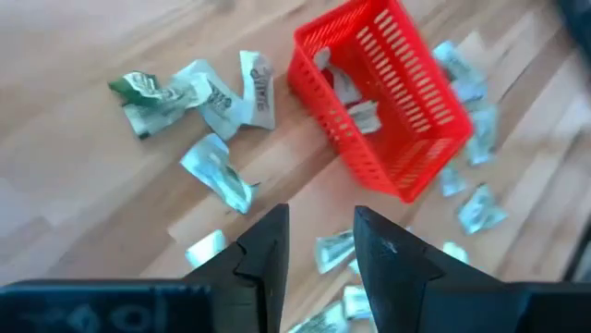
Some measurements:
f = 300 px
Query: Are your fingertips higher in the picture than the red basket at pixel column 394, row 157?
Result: No.
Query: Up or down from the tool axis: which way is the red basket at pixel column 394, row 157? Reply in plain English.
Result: To aim directly at the red basket at pixel column 394, row 157, the end effector must shift, in its own frame, down.
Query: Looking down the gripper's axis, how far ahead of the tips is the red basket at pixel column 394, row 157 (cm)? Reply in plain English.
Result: Measured along the approach axis, the fingertips are short of the red basket at pixel column 394, row 157 by 18.5 cm.
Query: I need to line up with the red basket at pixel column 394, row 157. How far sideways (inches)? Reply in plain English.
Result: Measured left/right from the fingertips, the red basket at pixel column 394, row 157 sits 3.3 in right.
